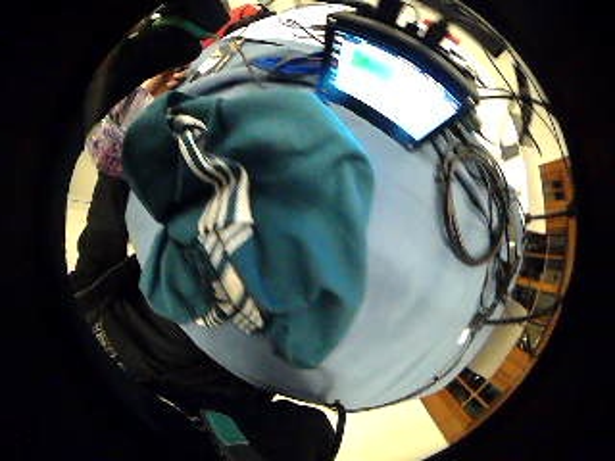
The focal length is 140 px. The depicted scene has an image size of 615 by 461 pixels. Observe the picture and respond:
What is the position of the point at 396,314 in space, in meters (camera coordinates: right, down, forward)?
(0.088, 0.096, 0.121)

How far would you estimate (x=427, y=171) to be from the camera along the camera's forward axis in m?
0.126

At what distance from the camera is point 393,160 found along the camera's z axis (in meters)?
0.129

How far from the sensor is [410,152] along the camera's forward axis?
129 mm

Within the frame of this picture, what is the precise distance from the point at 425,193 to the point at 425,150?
0.177 feet

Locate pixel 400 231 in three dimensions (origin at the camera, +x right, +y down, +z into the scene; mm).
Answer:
(83, 9, 123)

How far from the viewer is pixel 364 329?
0.406 feet

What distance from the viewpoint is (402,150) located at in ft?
0.423

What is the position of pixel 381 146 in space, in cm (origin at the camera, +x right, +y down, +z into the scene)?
(7.1, -7.7, 13.0)

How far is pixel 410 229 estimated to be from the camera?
123 millimetres

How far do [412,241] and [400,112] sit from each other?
123mm

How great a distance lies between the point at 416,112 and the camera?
8.9cm

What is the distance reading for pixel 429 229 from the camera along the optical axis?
12.2cm

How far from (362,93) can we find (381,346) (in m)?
0.268

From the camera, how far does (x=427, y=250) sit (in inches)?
4.72
